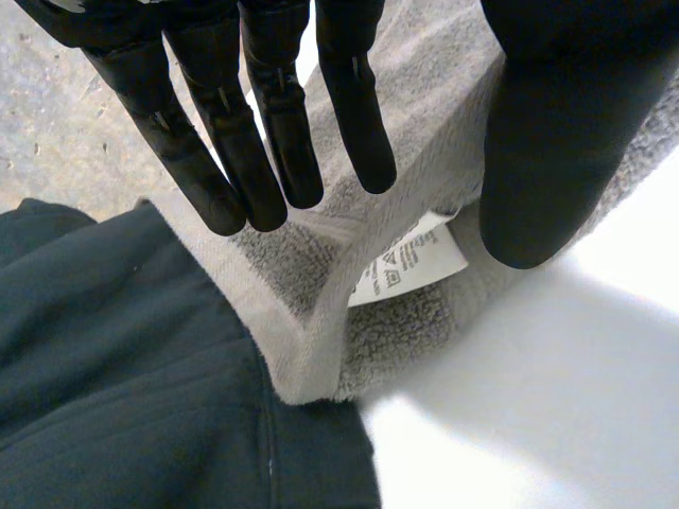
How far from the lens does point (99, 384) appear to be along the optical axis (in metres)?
0.176

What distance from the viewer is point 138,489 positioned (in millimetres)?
128

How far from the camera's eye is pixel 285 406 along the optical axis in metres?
0.163

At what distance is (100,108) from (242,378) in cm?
47.3

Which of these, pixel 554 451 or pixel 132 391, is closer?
pixel 554 451

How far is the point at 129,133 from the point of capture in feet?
1.720

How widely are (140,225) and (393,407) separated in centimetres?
17.0

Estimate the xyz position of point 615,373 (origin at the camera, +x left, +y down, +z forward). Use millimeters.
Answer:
(-84, 35, 126)

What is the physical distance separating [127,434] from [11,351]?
82 mm

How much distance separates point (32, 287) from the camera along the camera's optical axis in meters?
0.192

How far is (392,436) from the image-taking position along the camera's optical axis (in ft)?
0.506

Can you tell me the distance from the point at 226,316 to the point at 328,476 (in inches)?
3.50

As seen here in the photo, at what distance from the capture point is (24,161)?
0.470 m

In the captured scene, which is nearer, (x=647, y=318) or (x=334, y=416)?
(x=647, y=318)

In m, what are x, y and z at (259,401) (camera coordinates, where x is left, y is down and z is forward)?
(0.031, 0.056, 0.161)

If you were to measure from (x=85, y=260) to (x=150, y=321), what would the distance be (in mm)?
48

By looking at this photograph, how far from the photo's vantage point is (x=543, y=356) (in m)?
0.139

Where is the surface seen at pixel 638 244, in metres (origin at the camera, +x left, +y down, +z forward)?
(-0.098, -0.005, 0.136)

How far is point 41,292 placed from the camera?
192mm

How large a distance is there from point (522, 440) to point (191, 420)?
111mm
